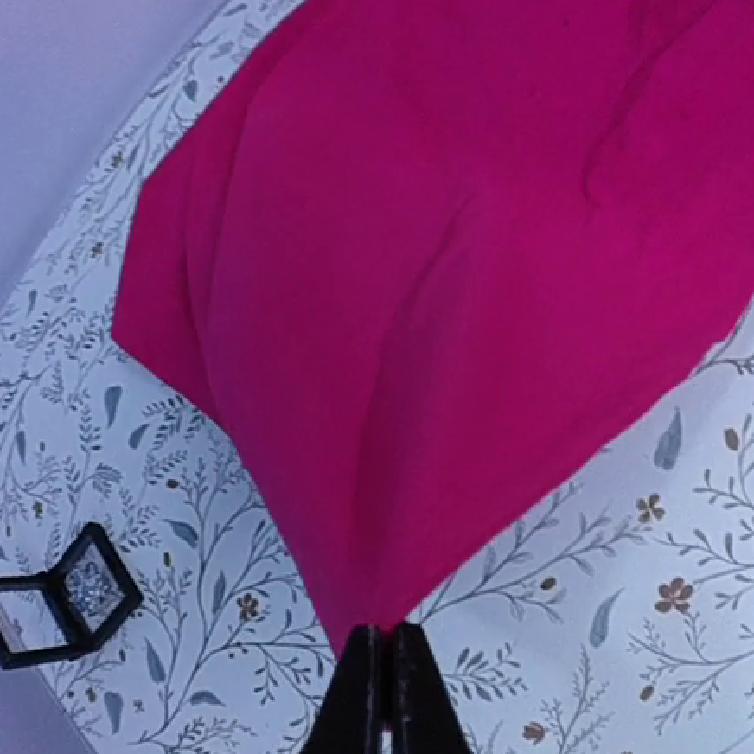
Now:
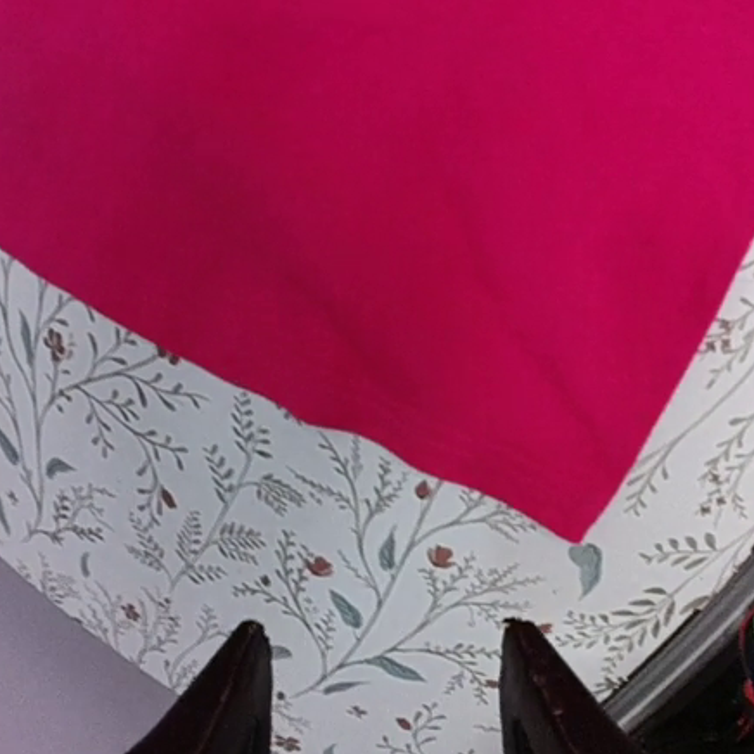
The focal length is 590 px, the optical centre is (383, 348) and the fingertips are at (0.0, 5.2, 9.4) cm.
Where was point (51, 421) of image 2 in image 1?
[216, 661]
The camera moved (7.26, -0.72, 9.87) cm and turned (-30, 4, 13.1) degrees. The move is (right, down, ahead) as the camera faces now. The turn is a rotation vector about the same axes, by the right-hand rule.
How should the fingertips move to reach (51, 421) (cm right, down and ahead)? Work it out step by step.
Match in image 1: (216, 661)
Lens distortion: too large to triangulate
Depth by eye ≈ 27.4 cm
Right of the camera ≈ -17.4 cm
Down from the camera ≈ 3.8 cm
Offset = (right, down, depth) - fingertips = (-17.4, 3.8, 27.4) - (0.0, 5.2, 9.4) = (-17.4, -1.4, 18.0) cm
Would closing now pinch that exact spot? no
